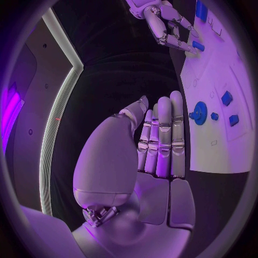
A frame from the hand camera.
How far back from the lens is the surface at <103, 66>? The camera is 100.1 centimeters from the surface at <103, 66>.
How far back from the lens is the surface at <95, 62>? The camera is 117.3 centimeters from the surface at <95, 62>.
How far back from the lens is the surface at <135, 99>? The camera is 65.7 centimeters from the surface at <135, 99>.
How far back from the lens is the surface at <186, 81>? The camera is 24.7 centimeters from the surface at <186, 81>.
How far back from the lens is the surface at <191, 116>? The camera is 20.2 centimeters from the surface at <191, 116>.
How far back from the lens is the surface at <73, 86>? The camera is 120.6 centimeters from the surface at <73, 86>.
